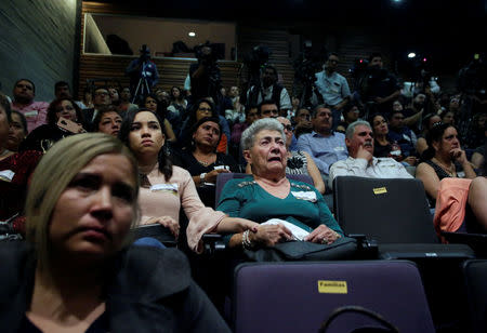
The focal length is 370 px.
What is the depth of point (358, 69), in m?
5.32
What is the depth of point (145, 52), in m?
5.81
